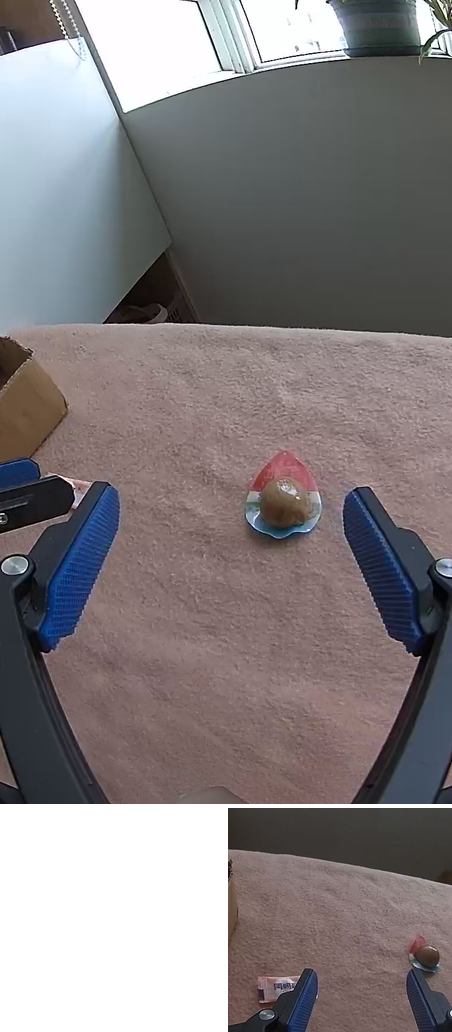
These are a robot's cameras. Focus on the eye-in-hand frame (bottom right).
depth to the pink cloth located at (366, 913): 0.237 metres
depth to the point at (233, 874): 0.219 metres
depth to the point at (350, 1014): 0.164 metres
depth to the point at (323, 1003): 0.165 metres
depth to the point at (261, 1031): 0.066 metres
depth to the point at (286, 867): 0.247 metres
